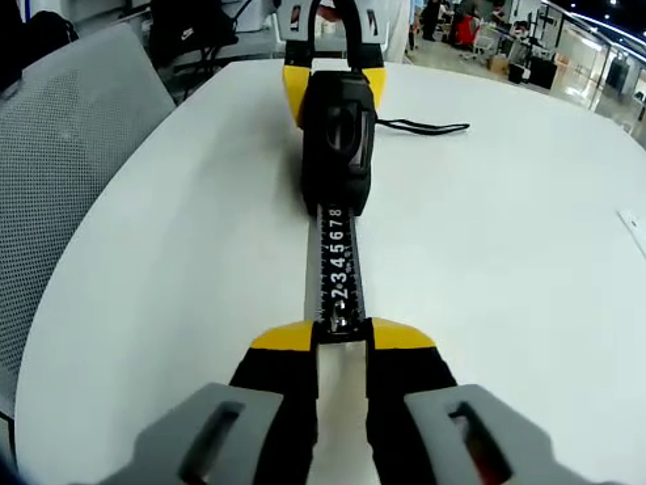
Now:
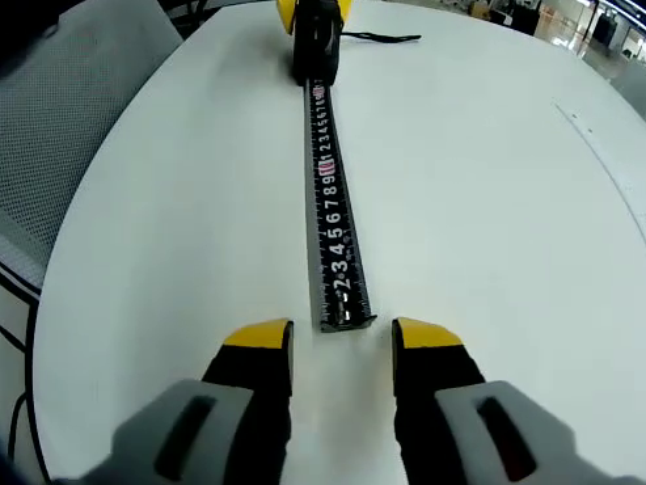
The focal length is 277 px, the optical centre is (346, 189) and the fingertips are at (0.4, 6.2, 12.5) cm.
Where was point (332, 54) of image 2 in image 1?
[361, 170]
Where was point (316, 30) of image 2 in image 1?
[338, 132]
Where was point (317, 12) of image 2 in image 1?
[339, 101]
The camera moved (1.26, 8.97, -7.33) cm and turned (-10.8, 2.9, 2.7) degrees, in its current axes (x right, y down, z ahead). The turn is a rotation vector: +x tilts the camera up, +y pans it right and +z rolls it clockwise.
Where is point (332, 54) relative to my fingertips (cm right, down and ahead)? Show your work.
Match in image 1: (361, 170)
Lens distortion: too large to triangulate
Depth by eye ~ 24.7 cm
Right of the camera ~ -1.4 cm
Down from the camera ~ -13.2 cm
From the fingertips = (right, down, depth) - fingertips = (-1.4, -13.2, 24.7) - (0.4, 6.2, 12.5) = (-1.8, -19.4, 12.2) cm
Between the fingers? no
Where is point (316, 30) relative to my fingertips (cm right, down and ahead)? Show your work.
Match in image 1: (338, 132)
Lens distortion: too large to triangulate
Depth by eye ~ 23.2 cm
Right of the camera ~ -2.9 cm
Down from the camera ~ -15.2 cm
From the fingertips = (right, down, depth) - fingertips = (-2.9, -15.2, 23.2) - (0.4, 6.2, 12.5) = (-3.3, -21.4, 10.7) cm
Between the fingers? no
